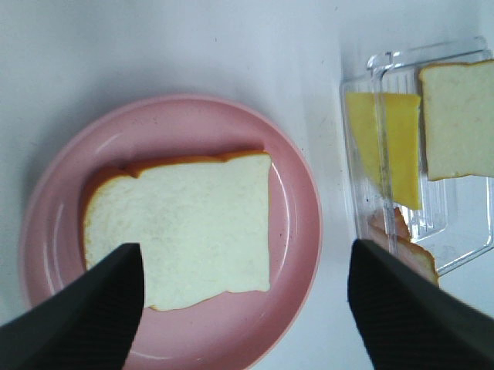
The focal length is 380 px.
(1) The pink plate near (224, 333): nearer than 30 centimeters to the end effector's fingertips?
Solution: Yes
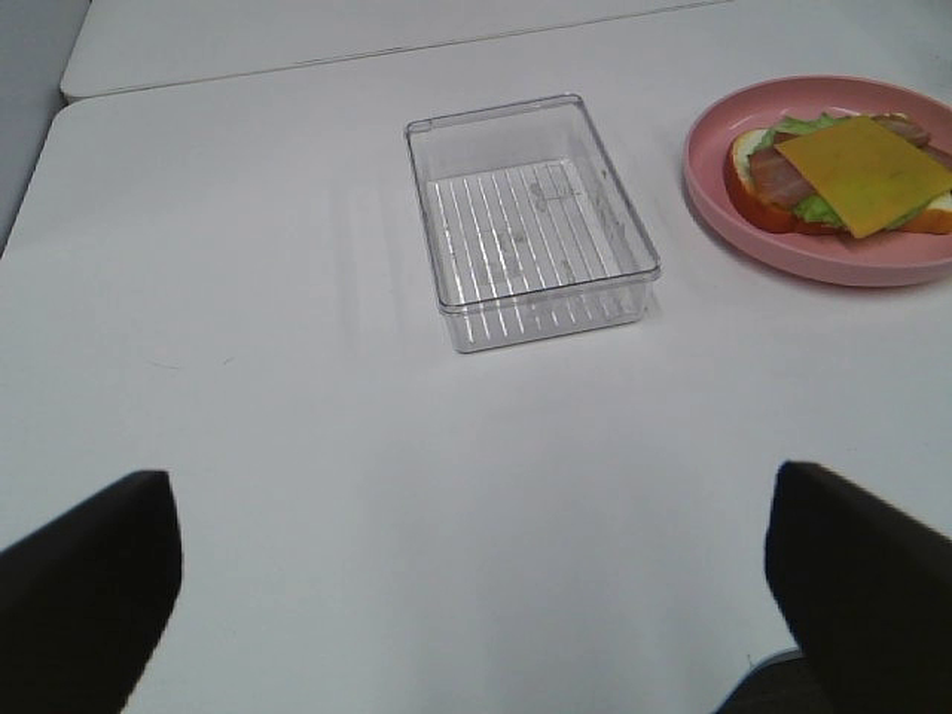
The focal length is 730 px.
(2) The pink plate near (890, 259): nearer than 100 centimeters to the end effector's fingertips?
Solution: Yes
